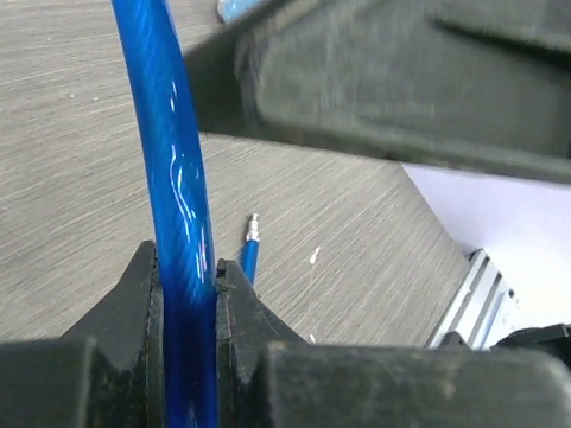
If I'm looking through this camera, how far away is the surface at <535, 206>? About 734 mm.
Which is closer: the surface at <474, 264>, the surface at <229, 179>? The surface at <229, 179>.
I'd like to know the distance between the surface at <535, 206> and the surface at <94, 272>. About 607 mm.
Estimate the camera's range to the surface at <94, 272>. About 343 mm.
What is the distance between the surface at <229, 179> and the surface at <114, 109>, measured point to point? About 125 mm.
